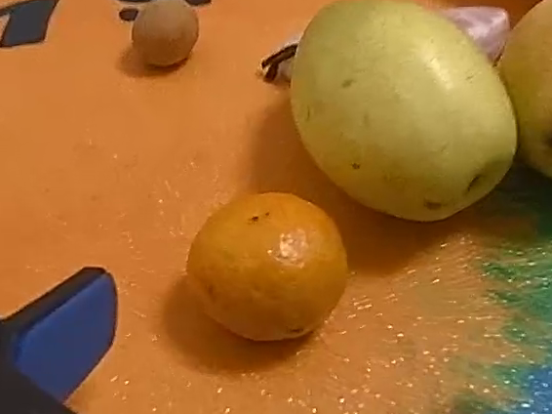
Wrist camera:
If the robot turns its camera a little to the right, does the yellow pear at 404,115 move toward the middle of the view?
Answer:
Yes.
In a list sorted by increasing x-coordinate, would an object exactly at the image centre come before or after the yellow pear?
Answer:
Before.
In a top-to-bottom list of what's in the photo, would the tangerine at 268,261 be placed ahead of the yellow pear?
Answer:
No.
